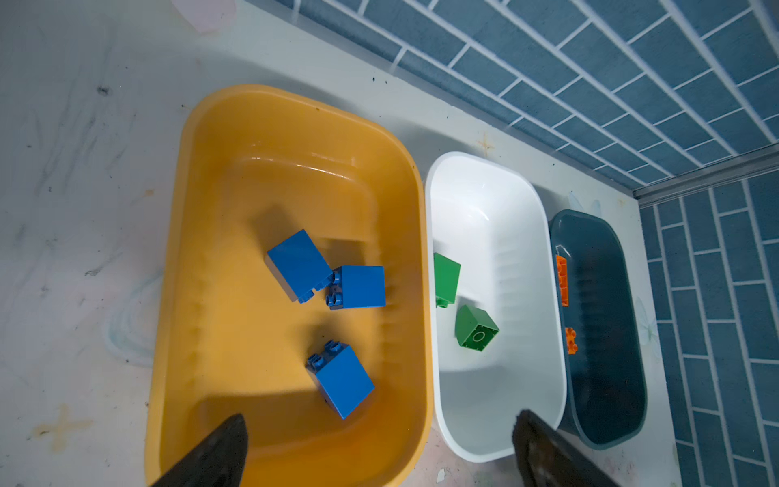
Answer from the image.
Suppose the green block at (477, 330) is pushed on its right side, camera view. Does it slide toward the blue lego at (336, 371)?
Yes

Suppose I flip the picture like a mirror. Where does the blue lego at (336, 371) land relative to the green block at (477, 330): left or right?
Right

